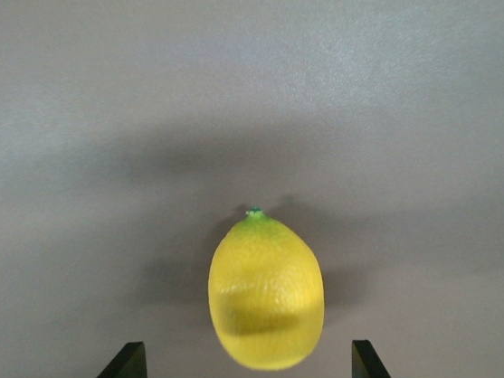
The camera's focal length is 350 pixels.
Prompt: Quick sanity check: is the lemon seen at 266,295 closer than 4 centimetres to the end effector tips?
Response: Yes.

